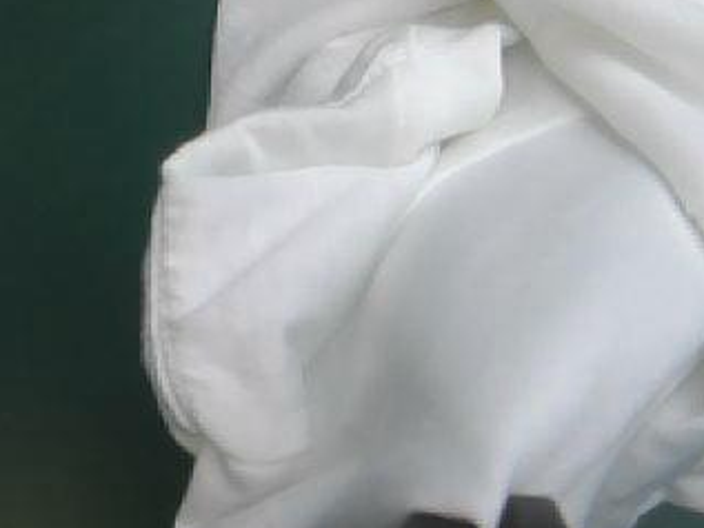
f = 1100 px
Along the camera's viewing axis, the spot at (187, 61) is 12 inches out.
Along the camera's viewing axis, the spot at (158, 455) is 11 inches out.
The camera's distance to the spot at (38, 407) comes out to 11 inches.
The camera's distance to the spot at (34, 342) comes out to 11 inches.
